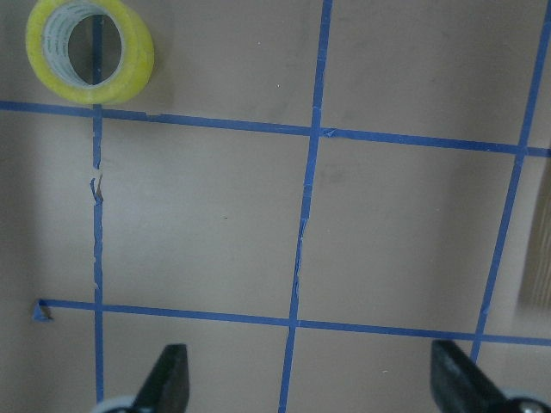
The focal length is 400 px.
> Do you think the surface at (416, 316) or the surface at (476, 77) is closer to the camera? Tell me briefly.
The surface at (476, 77) is closer.
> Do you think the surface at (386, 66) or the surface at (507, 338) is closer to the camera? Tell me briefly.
The surface at (386, 66) is closer.
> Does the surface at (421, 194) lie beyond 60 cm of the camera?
no
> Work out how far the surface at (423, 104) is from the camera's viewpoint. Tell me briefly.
About 43.7 cm from the camera.
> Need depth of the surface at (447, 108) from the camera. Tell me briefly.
Depth: 43.8 cm.
